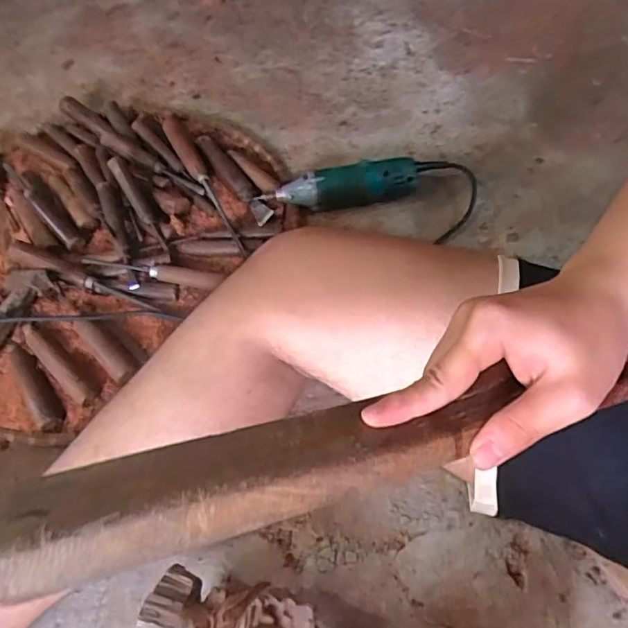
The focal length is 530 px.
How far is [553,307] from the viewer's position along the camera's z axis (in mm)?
265

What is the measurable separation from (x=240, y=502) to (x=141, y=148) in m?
0.575

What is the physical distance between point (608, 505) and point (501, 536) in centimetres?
15.5

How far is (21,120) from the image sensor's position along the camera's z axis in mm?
733

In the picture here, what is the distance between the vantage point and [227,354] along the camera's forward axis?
45.6 cm

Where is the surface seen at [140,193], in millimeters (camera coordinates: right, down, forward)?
(-215, -149, 651)

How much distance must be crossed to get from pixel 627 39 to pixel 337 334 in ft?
2.619

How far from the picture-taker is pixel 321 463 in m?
0.251

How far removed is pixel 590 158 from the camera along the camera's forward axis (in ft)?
2.395

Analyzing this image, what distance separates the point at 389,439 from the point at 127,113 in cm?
65.2

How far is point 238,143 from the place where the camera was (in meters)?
0.740

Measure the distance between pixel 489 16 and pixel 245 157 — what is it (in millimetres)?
516

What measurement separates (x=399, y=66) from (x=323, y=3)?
0.170 meters

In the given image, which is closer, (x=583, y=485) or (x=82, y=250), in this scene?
(x=583, y=485)

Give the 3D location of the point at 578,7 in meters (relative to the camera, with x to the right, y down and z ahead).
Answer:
(0.451, -0.522, 0.896)

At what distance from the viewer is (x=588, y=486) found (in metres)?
0.384

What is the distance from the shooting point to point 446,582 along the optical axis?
489 mm

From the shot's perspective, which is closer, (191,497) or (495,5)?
(191,497)

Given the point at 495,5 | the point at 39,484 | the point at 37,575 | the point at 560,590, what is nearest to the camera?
the point at 37,575

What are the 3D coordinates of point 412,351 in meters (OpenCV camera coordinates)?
(0.080, 0.030, 0.426)

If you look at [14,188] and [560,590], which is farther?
[14,188]

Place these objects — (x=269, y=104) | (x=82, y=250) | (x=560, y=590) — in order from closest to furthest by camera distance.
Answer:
(x=560, y=590) < (x=82, y=250) < (x=269, y=104)

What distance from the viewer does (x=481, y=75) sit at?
0.824 meters
